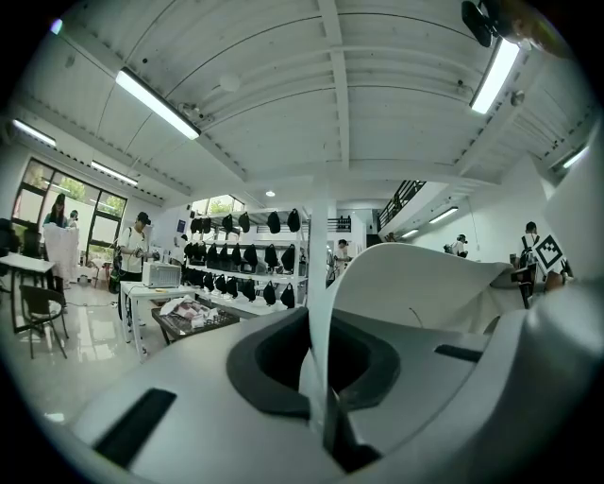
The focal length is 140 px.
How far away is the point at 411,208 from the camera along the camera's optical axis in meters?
3.56

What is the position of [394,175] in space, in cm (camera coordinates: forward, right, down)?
(195.3, 145.1, -103.4)

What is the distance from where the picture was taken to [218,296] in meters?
1.77

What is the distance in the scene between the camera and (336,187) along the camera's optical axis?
7.40 m

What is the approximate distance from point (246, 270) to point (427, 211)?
478.2 centimetres

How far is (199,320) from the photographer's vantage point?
909mm

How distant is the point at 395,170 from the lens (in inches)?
75.52

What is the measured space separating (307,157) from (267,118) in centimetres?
88.9

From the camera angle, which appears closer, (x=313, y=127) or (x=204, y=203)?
(x=313, y=127)

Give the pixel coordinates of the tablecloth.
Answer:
(415, 275)

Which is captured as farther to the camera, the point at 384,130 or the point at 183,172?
the point at 183,172

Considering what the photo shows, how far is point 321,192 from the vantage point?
7.045 feet

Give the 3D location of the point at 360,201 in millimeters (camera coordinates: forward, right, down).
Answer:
(8135, 3408, -2293)

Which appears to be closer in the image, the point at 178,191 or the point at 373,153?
the point at 373,153

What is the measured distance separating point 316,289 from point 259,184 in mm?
2114

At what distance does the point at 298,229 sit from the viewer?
62.11 inches

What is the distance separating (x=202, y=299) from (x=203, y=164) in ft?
8.74

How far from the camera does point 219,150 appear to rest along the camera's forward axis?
1849mm
